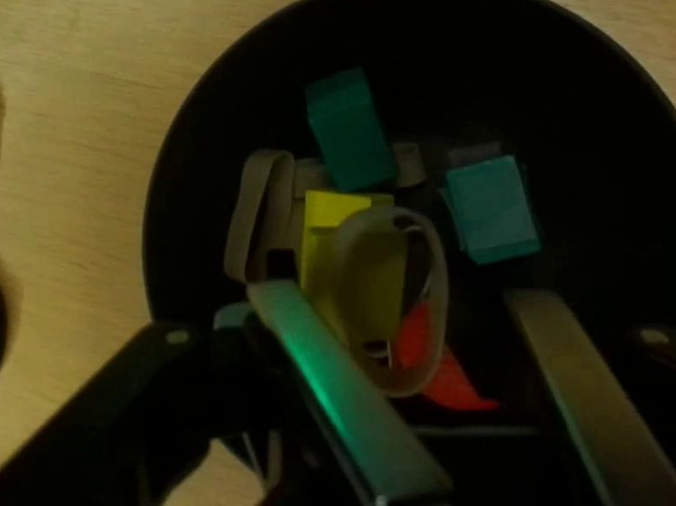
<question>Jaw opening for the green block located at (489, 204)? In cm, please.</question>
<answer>2.4 centimeters</answer>
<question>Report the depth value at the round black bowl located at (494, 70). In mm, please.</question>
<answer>222 millimeters</answer>
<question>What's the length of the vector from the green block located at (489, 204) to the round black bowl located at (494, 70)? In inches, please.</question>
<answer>1.9 inches</answer>
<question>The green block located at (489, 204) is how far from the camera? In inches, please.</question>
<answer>8.4 inches</answer>
